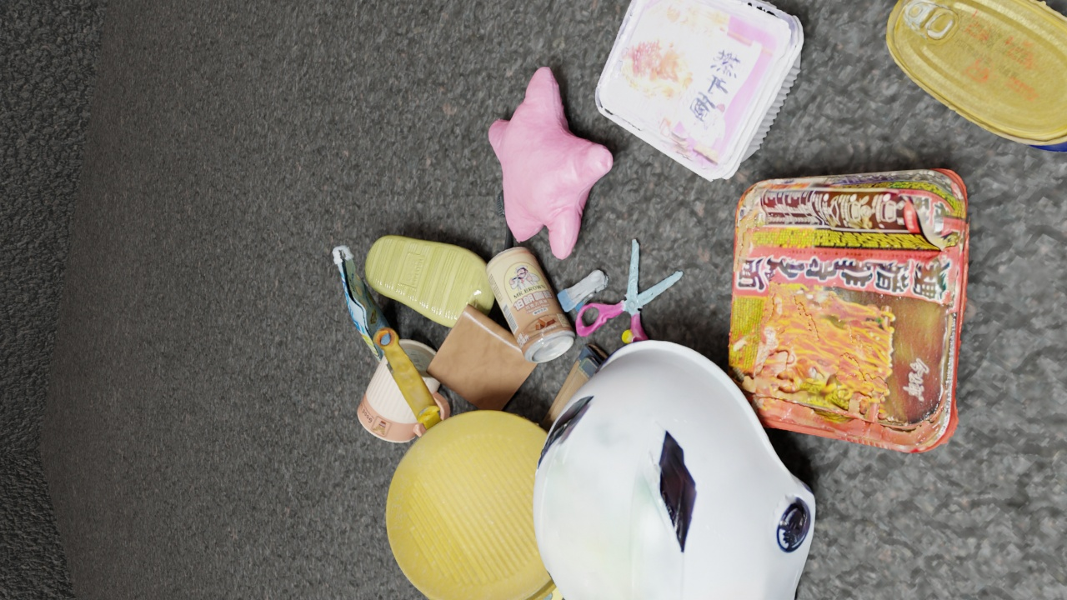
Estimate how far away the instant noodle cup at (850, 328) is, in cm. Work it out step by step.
Edges: (858, 173), (858, 443)
True size ≈ 19.3 cm
Size in the image = 443 − 173 = 270 px
Focal length ≈ 760 px
Depth = focal length × true size / size in the image = 760 × 19.3 / 270 = 54.3 cm
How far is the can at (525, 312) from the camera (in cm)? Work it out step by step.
Edges: (502, 251), (556, 358)
True size ≈ 12.7 cm
Size in the image = √((556 − 502)² + (358 − 251)²) = 120 px
Depth = focal length × true size / size in the image = 760 × 12.7 / 120 = 80.4 cm
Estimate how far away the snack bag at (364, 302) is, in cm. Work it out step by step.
Edges: (332, 255), (383, 353)
True size ≈ 14.0 cm
Size in the image = √((383 − 332)² + (353 − 255)²) = 110 px
Depth = focal length × true size / size in the image = 760 × 14.0 / 110 = 96.7 cm
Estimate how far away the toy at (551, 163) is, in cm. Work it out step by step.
Edges: (544, 66), (561, 259)
True size ≈ 20.0 cm
Size in the image = √((561 − 544)² + (259 − 66)²) = 194 px
Depth = focal length × true size / size in the image = 760 × 20.0 / 194 = 78.4 cm
